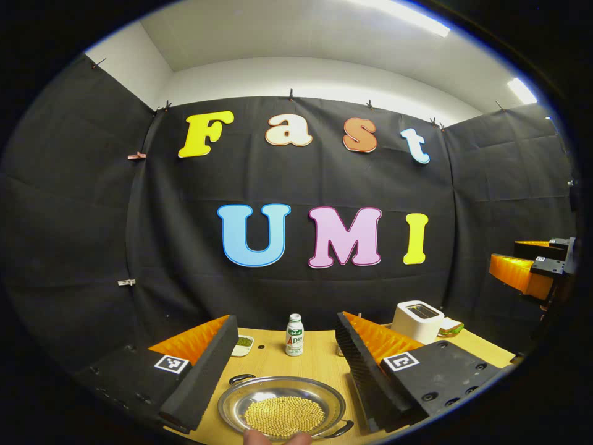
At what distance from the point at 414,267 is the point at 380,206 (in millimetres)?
417

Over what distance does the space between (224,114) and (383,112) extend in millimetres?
960

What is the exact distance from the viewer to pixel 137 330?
0.586m

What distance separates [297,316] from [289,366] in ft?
0.697

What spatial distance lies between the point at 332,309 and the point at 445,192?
0.982m

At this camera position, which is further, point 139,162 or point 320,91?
point 320,91

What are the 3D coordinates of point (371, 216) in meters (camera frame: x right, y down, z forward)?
(0.366, -0.034, 0.917)

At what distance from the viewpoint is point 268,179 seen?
0.879 m

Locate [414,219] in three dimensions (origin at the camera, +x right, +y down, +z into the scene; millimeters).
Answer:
(622, -23, 907)

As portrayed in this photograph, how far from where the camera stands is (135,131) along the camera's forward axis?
644mm

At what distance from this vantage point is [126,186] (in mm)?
661

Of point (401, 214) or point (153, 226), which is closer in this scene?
point (153, 226)

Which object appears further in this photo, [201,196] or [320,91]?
[320,91]

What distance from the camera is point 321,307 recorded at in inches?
34.21

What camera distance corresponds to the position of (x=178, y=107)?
0.812m

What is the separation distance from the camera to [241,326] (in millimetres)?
809

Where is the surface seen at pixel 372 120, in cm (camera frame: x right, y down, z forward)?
(46.4, -68.9, 97.2)

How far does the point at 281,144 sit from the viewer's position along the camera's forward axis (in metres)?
0.891

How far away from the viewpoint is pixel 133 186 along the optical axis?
2.326 ft

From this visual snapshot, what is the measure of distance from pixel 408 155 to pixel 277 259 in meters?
0.979

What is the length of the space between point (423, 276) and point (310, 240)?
0.680 meters
